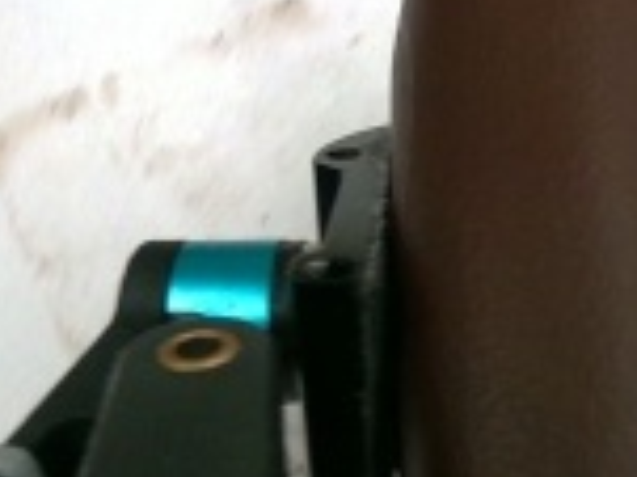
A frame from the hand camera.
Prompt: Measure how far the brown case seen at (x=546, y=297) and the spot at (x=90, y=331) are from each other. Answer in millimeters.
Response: 112

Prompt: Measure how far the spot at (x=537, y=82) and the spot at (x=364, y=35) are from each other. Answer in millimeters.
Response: 119

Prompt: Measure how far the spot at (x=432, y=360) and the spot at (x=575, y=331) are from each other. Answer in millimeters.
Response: 14

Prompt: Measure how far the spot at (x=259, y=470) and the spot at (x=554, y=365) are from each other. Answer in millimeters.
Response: 28

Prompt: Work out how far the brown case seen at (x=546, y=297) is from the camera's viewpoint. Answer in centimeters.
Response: 7.9

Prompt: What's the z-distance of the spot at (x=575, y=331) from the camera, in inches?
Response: 3.0

